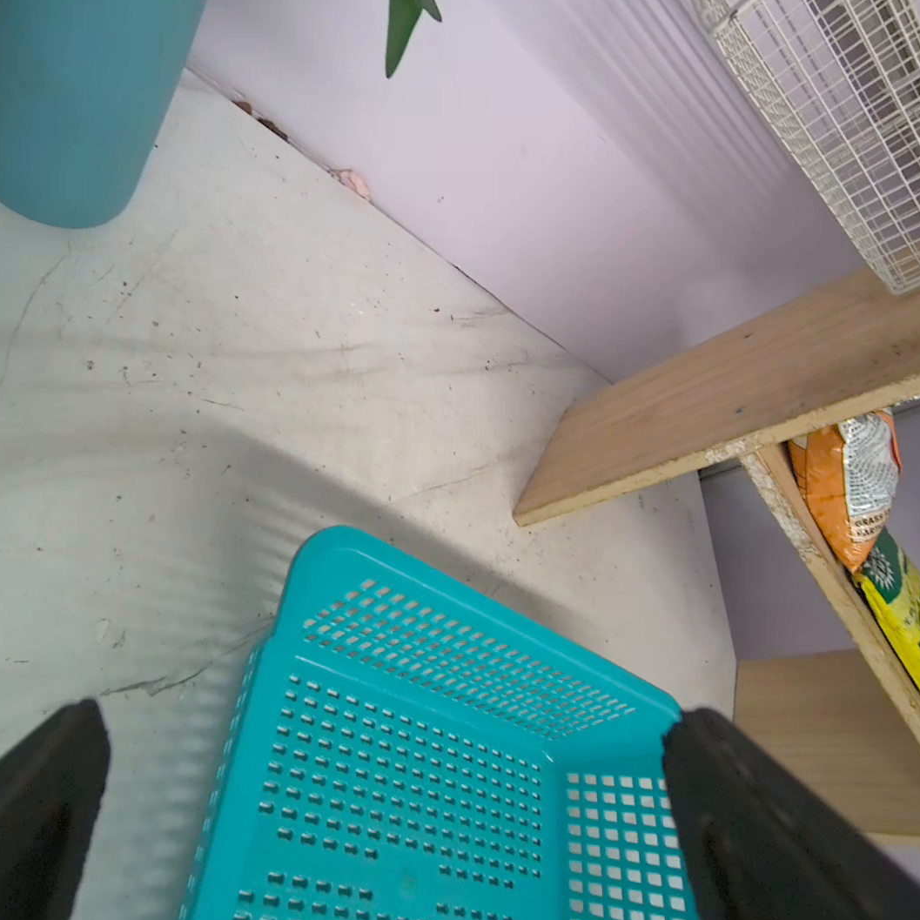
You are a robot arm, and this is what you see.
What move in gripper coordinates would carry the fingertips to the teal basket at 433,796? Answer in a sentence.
The fingertips will meet the teal basket at 433,796 after a gripper-frame move of 2.6 centimeters to the right, 30.9 centimeters down and 17.9 centimeters forward.
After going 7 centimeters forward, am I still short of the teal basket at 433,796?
Yes
